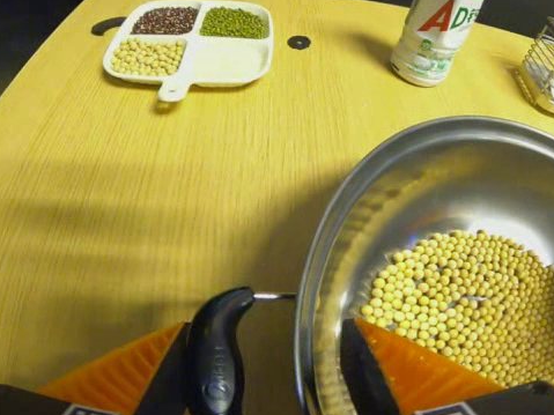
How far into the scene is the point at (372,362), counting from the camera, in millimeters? Around 117 mm.
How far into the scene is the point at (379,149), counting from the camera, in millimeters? Around 179 mm.
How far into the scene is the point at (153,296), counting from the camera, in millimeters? Around 203 mm.
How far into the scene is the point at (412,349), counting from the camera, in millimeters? Around 123 mm.
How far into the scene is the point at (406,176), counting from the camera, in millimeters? Around 205 mm.
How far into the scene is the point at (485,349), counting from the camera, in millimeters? Around 200 mm.
